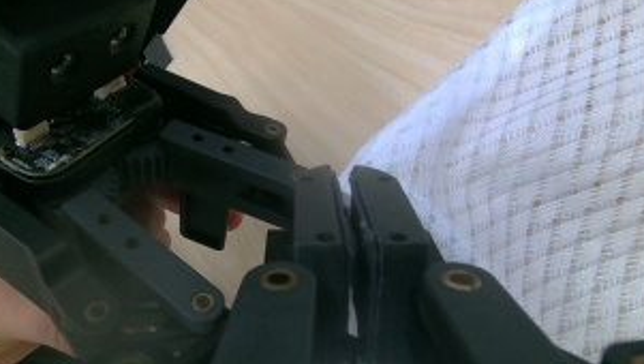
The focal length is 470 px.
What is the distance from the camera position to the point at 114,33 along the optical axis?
12.0 centimetres

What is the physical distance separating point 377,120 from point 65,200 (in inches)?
5.29

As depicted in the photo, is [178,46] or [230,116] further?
[178,46]

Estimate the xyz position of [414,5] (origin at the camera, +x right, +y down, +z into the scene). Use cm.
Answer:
(4.3, -8.3, 21.9)

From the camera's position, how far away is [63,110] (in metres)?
0.125

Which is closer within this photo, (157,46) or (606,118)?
(606,118)

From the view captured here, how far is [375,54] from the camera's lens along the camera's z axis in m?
0.224

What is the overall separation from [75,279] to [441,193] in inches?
4.37

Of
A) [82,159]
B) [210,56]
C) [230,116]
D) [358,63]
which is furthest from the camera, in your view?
[210,56]

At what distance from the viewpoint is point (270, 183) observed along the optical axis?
13.3 centimetres

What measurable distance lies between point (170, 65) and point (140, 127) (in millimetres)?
229

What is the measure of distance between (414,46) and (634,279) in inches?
5.00

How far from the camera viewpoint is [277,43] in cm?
27.4

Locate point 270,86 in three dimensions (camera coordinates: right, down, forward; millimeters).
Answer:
(-30, -55, 265)

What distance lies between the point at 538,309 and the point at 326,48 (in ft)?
0.537

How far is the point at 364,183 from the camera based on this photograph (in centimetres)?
9.5

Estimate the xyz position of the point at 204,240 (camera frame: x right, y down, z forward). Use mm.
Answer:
(-44, 22, 174)

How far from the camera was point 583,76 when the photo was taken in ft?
0.485

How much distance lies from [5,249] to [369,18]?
191 mm

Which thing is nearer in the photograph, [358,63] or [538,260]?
[538,260]

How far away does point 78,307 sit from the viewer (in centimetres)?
9.5

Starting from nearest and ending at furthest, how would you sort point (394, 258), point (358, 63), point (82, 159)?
point (394, 258) < point (82, 159) < point (358, 63)

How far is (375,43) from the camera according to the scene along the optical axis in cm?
22.6
